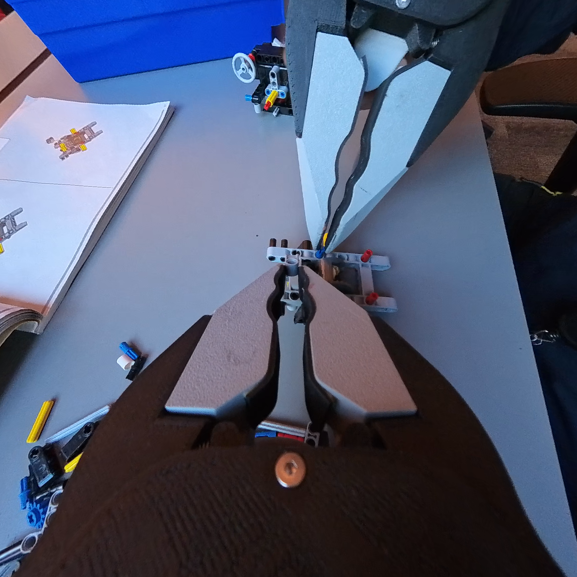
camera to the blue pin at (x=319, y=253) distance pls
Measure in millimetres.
166

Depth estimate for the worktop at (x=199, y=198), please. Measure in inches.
9.3

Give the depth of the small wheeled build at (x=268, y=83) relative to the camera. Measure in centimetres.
26.9

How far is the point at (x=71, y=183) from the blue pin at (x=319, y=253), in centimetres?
26.0

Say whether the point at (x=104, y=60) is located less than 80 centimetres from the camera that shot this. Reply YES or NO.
YES

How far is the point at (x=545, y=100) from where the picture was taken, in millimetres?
289

